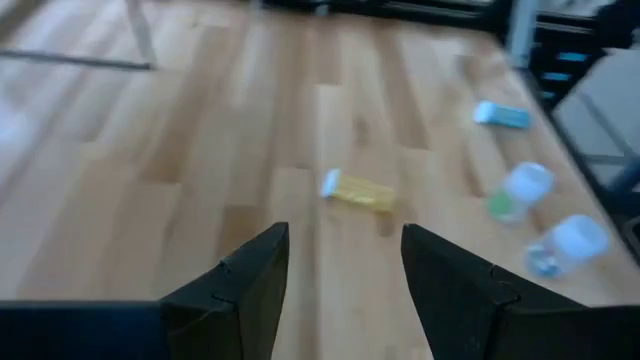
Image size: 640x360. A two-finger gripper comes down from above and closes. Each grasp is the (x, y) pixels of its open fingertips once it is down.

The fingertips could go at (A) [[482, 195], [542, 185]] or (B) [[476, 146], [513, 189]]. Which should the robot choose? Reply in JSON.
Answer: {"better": "A", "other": "finger_hits_object"}

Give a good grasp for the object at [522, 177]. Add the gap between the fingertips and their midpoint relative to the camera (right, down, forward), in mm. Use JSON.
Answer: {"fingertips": [[493, 176], [540, 214]], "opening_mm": 53, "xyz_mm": [185, 12, 307]}

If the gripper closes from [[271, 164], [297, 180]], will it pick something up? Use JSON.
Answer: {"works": false, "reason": "misses"}

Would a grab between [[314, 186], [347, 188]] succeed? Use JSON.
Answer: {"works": true}

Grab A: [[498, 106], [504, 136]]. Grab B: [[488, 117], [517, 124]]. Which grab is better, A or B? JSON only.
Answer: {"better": "A", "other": "too_narrow"}

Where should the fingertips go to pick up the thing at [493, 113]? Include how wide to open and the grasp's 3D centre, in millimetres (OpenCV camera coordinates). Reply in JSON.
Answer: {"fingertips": [[473, 107], [490, 127]], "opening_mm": 39, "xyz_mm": [205, -84, 415]}

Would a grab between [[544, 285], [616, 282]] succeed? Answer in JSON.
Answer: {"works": false, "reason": "slips"}

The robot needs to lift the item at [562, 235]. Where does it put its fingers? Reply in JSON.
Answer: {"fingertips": [[541, 222], [589, 273]]}

